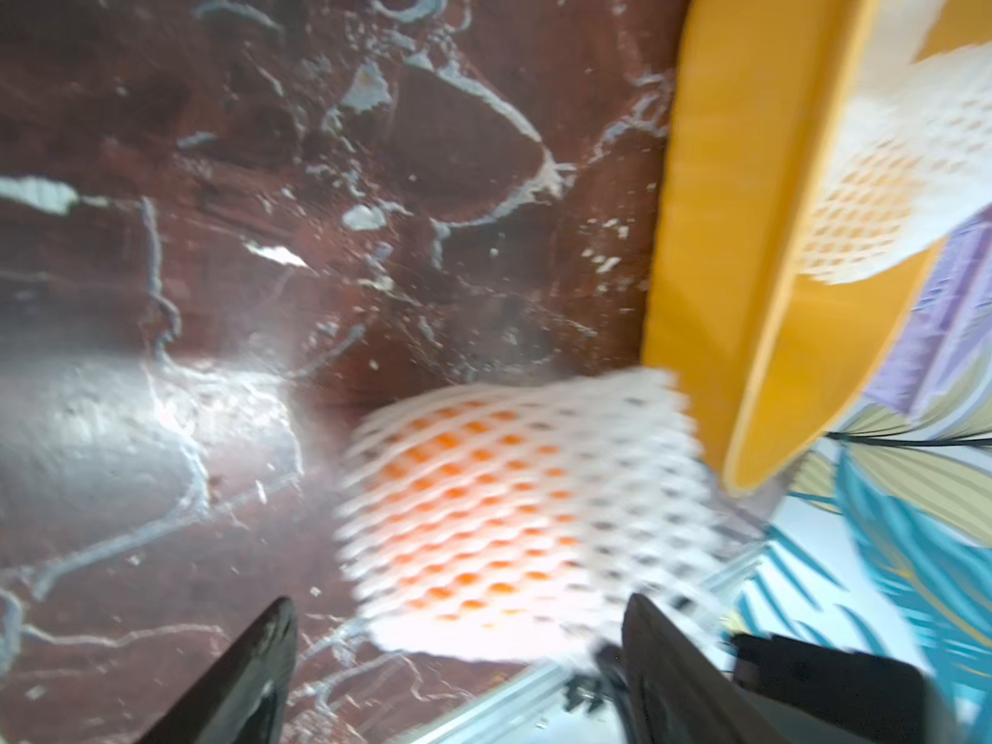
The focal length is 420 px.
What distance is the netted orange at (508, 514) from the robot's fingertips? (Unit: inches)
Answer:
roughly 1.1 in
